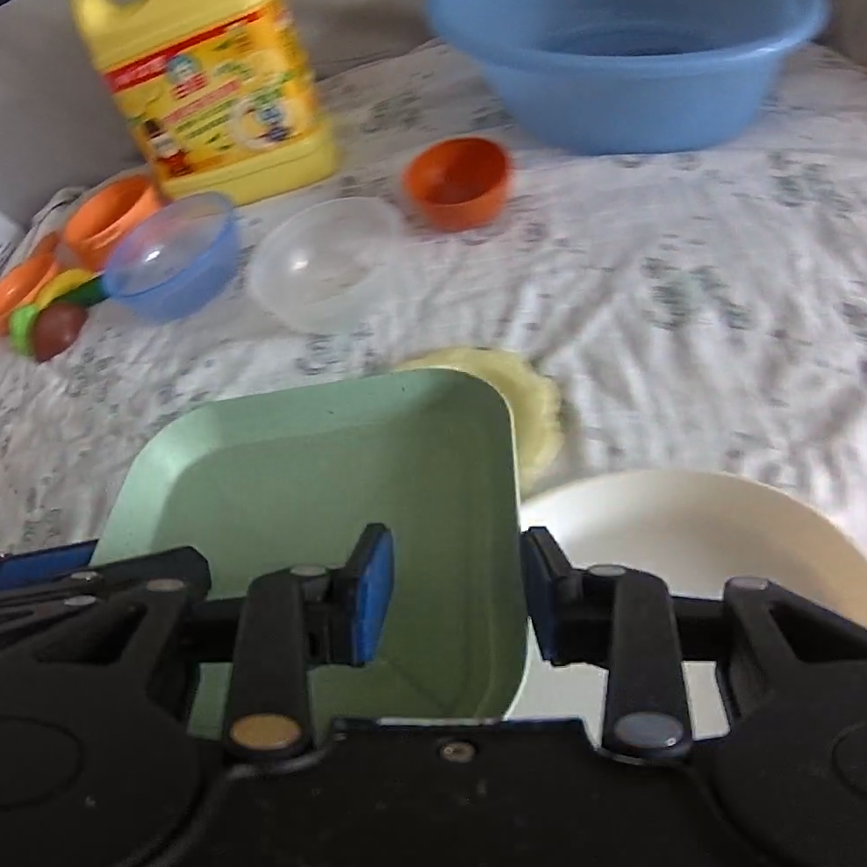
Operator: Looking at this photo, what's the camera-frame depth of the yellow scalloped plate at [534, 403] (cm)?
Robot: 29.4 centimeters from the camera.
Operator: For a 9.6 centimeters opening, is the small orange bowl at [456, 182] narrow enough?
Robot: Yes
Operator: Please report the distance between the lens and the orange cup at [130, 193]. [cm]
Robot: The camera is 51.6 centimeters from the orange cup at [130, 193].
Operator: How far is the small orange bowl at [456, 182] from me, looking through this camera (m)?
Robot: Depth: 0.405 meters.
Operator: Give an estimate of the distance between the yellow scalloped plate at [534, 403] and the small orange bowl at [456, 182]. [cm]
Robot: Straight line: 18.1 centimeters.
